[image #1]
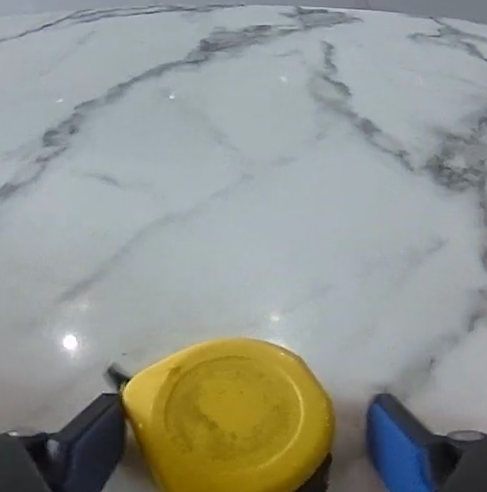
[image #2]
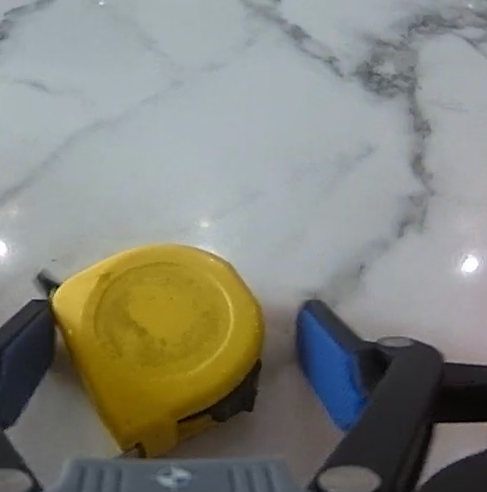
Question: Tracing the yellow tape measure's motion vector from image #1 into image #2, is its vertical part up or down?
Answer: up

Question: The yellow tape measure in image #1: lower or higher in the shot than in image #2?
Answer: lower

